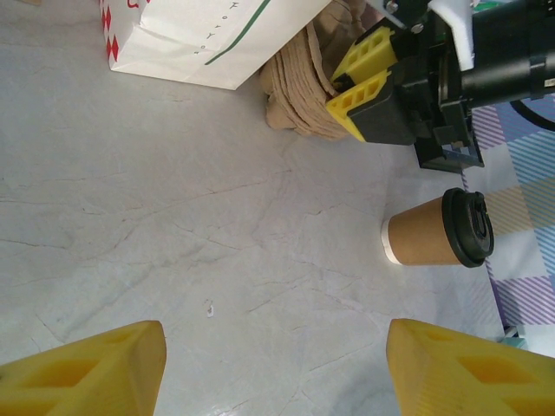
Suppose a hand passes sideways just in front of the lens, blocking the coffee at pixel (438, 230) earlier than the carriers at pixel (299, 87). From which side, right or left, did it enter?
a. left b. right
b.
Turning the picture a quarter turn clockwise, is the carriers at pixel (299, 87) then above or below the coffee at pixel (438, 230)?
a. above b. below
a.
